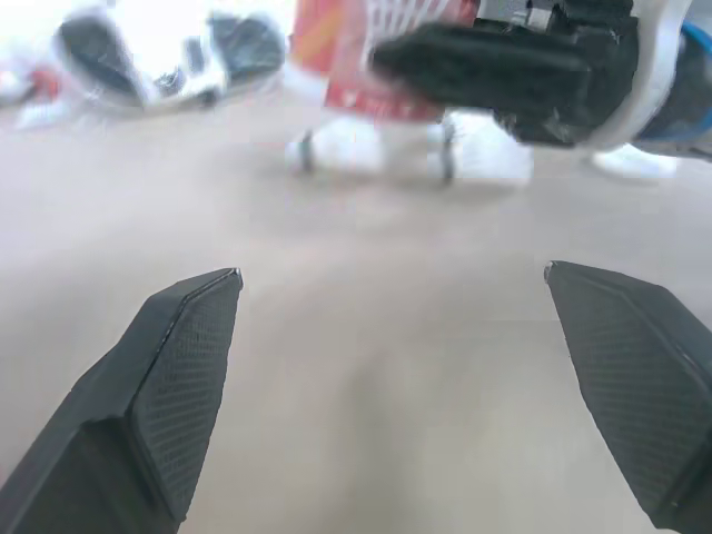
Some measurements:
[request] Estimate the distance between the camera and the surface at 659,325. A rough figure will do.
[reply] Approx. 7 centimetres
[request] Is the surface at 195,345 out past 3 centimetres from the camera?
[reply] Yes
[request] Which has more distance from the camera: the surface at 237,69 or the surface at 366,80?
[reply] The surface at 237,69
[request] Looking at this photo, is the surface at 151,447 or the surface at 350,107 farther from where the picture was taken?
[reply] The surface at 350,107
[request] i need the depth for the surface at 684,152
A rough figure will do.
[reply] Approx. 20 centimetres
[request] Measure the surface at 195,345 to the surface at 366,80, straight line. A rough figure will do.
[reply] Approx. 15 centimetres
